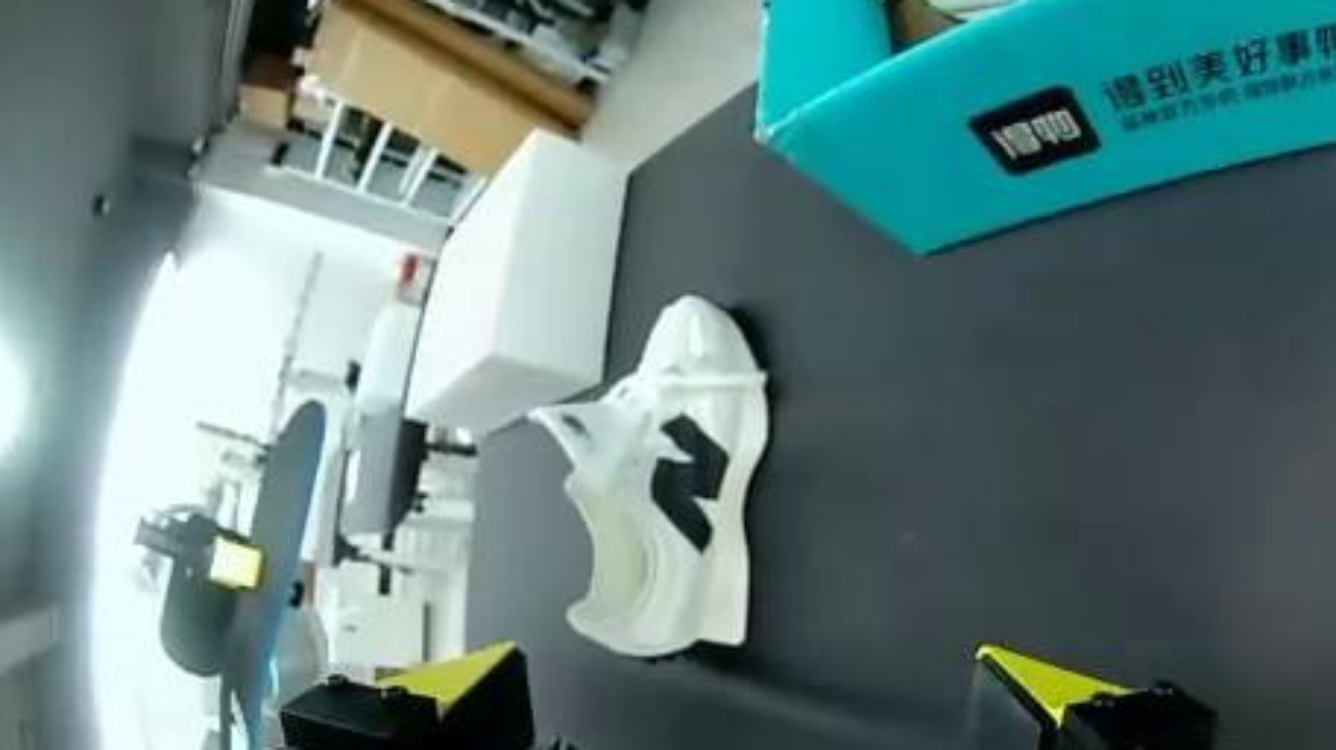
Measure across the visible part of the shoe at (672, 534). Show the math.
Physical span ≈ 21.5 cm
Edges: (641, 361), (693, 644)
Span in pixels = √((693 - 641)² + (644 - 361)²) = 288 px
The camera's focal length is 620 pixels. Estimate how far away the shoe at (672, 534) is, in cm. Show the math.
Distance from the camera = focal length · physical span / span in pixels = 620 · 21.5 / 288 = 46.3 cm
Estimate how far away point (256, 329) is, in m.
3.451
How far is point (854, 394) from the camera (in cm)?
42.4
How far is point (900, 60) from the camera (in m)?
0.232
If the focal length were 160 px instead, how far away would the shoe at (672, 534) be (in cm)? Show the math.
Distance from the camera = focal length · physical span / span in pixels = 160 · 21.5 / 288 = 11.9 cm
